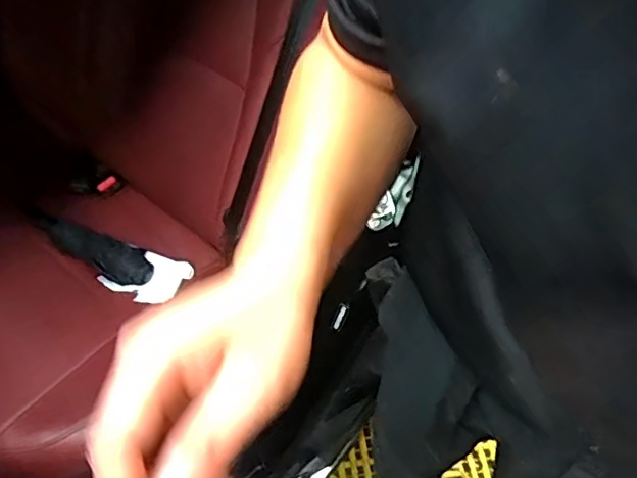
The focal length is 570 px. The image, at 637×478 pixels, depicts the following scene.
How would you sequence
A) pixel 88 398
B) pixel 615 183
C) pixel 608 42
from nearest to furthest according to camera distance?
pixel 608 42 < pixel 615 183 < pixel 88 398

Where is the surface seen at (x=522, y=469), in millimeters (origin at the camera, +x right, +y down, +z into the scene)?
(231, 261, 644)

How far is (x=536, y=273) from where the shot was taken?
0.919 ft

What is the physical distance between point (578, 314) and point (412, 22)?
16.2cm

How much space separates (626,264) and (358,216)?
0.169 meters

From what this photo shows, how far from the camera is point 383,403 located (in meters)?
0.819

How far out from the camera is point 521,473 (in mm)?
656

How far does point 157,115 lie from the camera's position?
122.3cm

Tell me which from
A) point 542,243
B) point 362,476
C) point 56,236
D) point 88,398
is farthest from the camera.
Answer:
point 362,476

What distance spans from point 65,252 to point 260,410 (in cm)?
90.3

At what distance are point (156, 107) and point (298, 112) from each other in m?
0.882

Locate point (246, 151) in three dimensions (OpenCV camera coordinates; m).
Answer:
(-0.117, -0.142, 0.932)

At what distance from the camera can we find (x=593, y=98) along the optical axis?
8.12 inches

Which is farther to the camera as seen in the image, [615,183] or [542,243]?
[542,243]

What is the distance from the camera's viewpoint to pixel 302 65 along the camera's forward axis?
42.2 centimetres

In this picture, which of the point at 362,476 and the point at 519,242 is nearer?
the point at 519,242

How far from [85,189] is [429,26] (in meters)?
1.139

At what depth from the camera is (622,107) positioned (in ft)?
0.663

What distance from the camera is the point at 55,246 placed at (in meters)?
1.041

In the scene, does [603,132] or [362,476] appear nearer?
[603,132]

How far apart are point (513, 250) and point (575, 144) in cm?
7.6

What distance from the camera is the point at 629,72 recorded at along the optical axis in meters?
0.193

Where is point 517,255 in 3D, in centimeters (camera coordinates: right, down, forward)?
(9.9, 0.8, 28.3)
